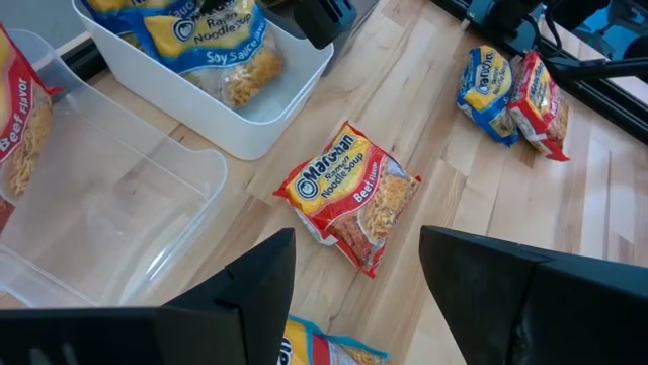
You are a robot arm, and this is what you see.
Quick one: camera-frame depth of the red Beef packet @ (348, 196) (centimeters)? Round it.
Somewhere near 32 centimeters.
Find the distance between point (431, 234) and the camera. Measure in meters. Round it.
The depth is 0.10 meters.
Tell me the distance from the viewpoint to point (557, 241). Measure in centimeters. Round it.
Maybe 42 centimeters.
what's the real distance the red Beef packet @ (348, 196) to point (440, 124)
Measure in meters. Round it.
I'd say 0.20 meters.
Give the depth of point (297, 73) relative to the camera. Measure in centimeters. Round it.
Maybe 38 centimeters.
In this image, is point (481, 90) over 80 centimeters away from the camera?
no
